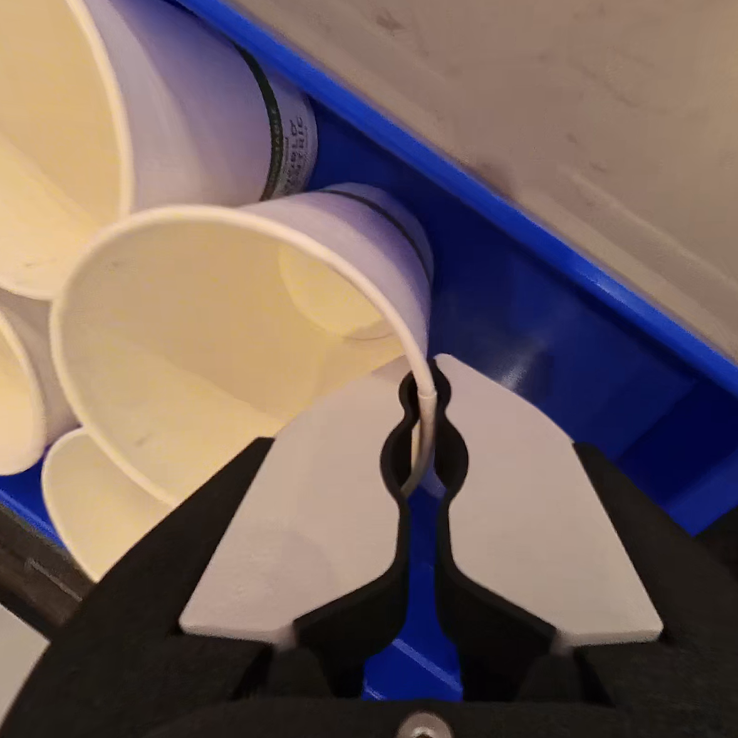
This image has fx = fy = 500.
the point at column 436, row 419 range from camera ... 12cm.
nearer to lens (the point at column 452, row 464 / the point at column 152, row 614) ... The point at column 152, row 614.
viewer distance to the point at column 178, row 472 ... 14cm.
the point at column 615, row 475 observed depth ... 8cm.
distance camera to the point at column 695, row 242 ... 17cm.
